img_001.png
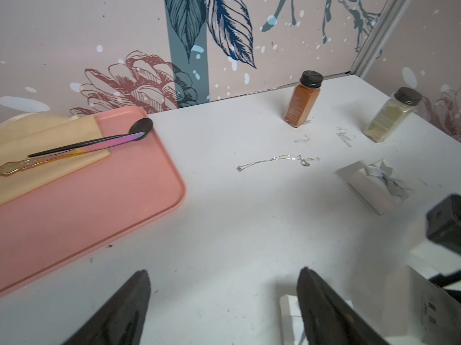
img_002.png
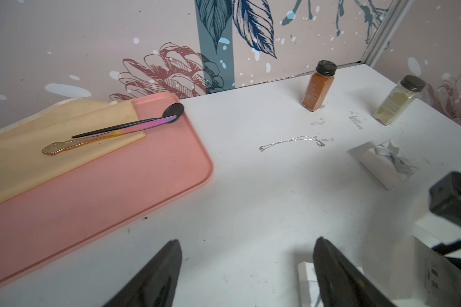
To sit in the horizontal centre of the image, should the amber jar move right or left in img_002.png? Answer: left
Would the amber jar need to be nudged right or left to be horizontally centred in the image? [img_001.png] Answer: left
